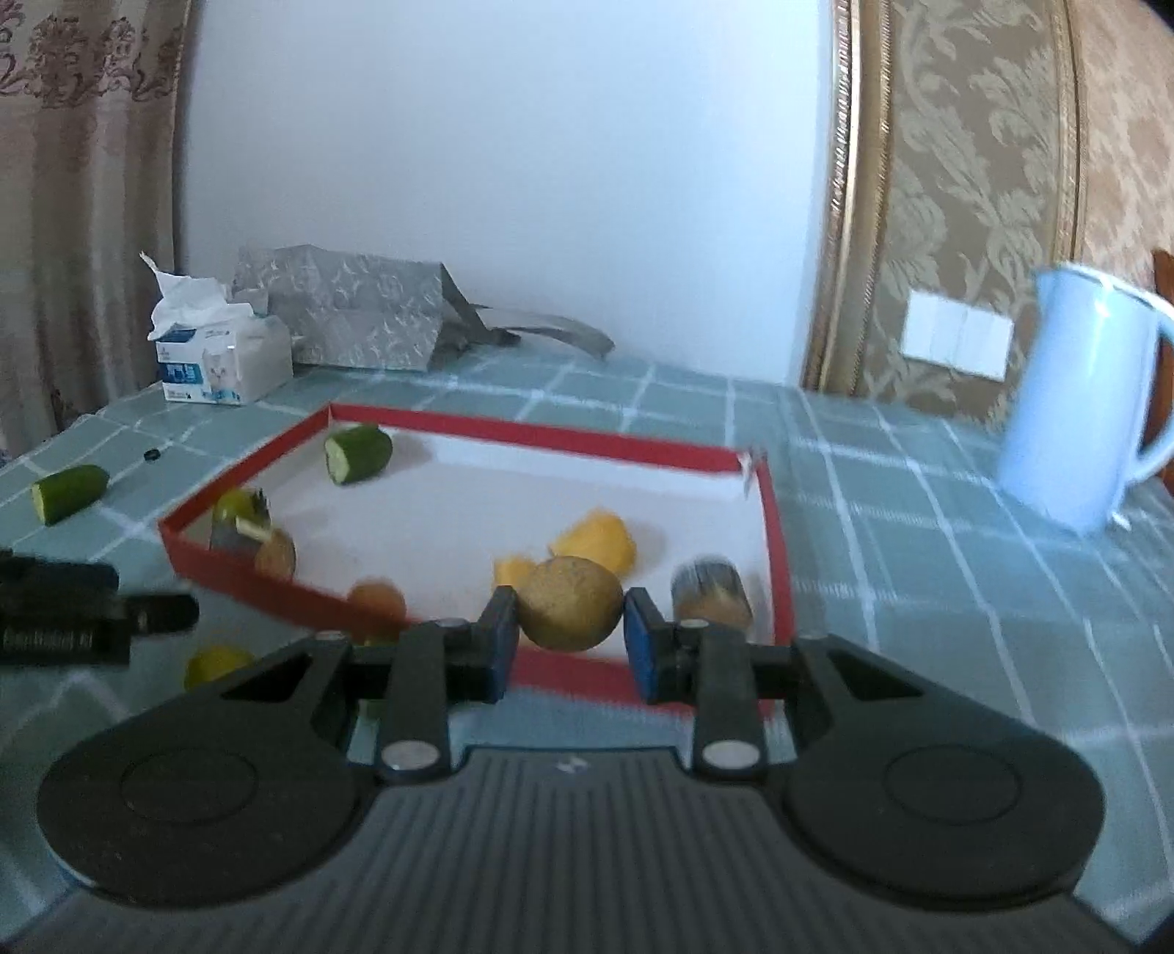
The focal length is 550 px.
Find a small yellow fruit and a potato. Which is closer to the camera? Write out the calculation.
Small yellow fruit: pixel (601, 538), depth ≈ 27.0 cm
Potato: pixel (572, 601), depth ≈ 13.4 cm
Depths: 13.4 < 27.0
Closer to the camera: potato
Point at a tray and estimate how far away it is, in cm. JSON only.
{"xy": [467, 492], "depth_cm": 34.8}
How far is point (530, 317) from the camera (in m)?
0.618
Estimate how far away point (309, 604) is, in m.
0.218
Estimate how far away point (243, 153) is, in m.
0.811
